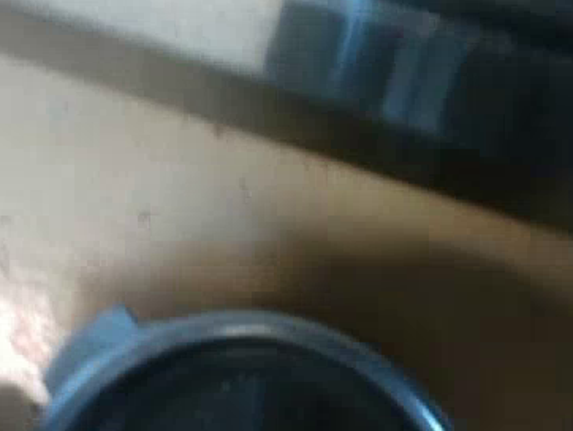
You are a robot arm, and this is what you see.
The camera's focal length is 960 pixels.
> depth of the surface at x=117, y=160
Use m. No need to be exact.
0.15
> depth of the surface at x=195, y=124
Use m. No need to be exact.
0.15
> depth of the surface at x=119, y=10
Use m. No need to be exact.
0.10
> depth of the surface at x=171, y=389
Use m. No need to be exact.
0.13
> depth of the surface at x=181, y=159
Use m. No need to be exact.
0.15
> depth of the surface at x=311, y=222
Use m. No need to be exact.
0.15
